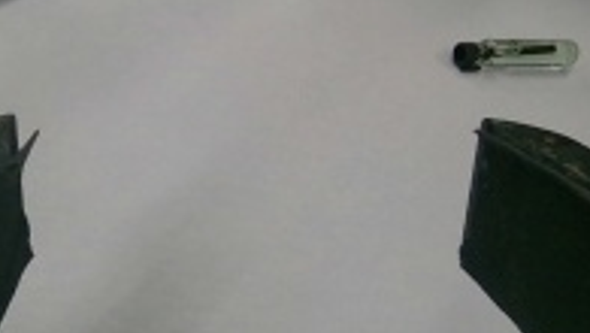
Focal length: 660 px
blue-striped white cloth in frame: no
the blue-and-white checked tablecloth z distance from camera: no blue-and-white checked tablecloth visible
